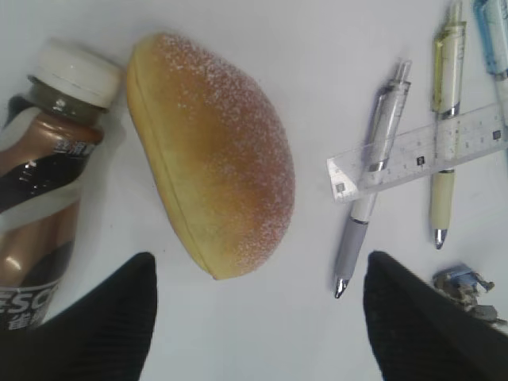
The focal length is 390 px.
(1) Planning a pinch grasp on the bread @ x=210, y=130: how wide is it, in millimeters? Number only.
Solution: 58
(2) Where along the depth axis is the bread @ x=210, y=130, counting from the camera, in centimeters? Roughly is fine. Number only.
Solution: 15
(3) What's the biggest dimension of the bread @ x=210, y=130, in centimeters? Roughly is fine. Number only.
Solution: 11
